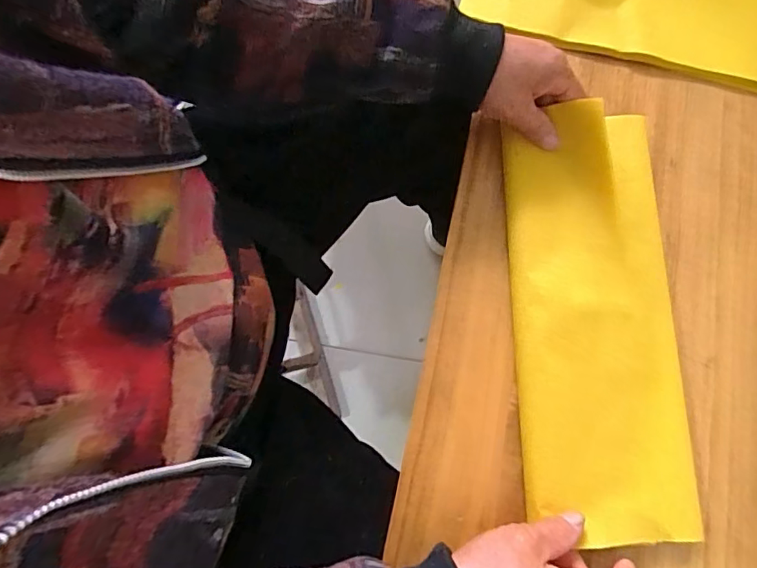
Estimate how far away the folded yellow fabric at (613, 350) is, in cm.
37.0
